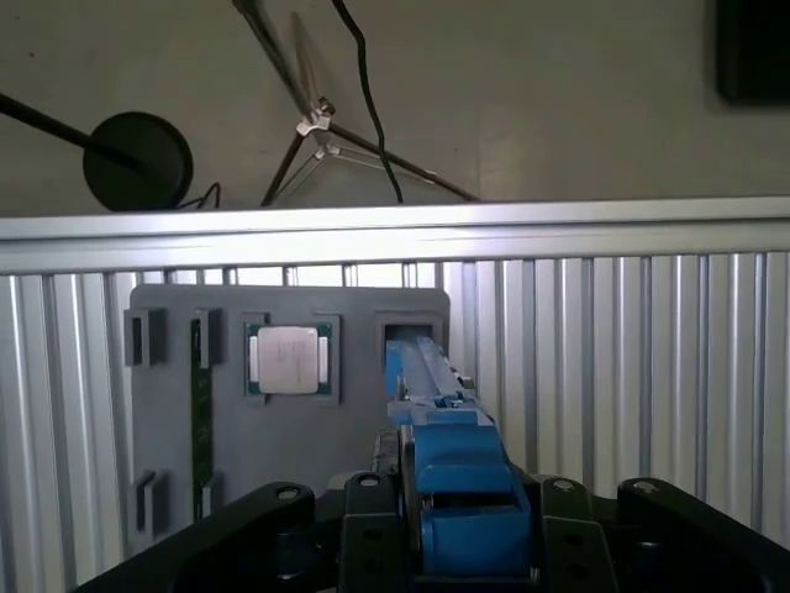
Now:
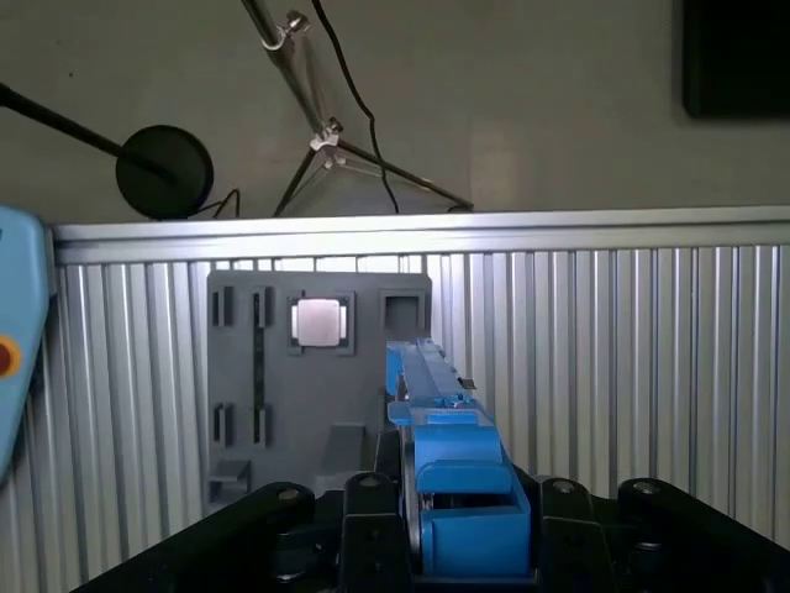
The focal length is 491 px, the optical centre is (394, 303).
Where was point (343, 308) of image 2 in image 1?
[324, 340]
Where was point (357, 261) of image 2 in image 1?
[344, 271]
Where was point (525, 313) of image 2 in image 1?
[579, 343]
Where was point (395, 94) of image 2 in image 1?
[396, 77]
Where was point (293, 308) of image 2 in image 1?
[251, 339]
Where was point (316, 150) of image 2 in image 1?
[304, 135]
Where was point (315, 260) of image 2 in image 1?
[285, 269]
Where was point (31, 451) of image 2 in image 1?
out of view
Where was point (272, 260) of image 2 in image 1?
[226, 269]
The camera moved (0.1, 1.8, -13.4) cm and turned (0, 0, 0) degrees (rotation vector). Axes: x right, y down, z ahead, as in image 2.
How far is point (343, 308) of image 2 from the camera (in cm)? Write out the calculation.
In image 1: (324, 340)
Lens distortion: small
Without the rotation = (324, 340) rotated by (0, 0, 0) degrees = (324, 340)
Parallax in y = 340 - 308 = 32 px
Pixels from centre = 340 - 303 = 37 px
Depth = (focal length · move down - pixels from centre · move ahead) / parallax = (491 · 1.8 - 37 · (-13.4)) / 32 = (883.8 - (-495.8)) / 32 = 1379.6 / 32 = 43.1 cm
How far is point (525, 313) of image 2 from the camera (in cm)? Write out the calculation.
In image 1: (579, 343)
Lens distortion: small
Without the rotation = (579, 343) rotated by (0, 0, 0) degrees = (579, 343)
Parallax in x = 579 - 525 = 54 px
Pixels from centre = 579 - 394 = 185 px
Depth = (focal length · move right - pixels from centre · move ahead) / parallax = (491 · 0.1 - 185 · (-13.4)) / 54 = (49.1 - (-2479)) / 54 = 2528.1 / 54 = 46.8 cm
